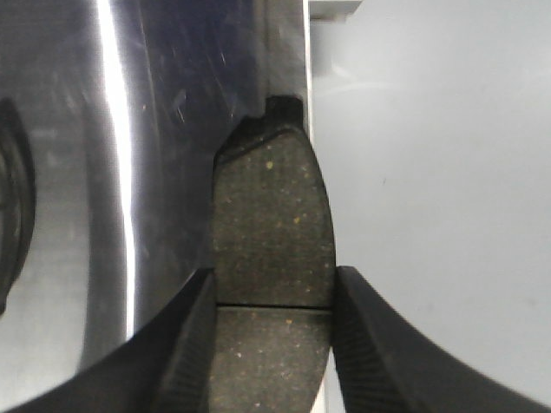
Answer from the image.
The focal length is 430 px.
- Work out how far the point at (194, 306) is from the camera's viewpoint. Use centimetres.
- 9.9 cm
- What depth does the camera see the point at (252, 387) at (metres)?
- 0.123 m
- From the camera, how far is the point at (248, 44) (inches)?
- 9.2 in
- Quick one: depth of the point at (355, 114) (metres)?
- 1.002 m
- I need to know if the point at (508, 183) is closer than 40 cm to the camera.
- no
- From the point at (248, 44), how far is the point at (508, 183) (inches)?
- 39.2 in
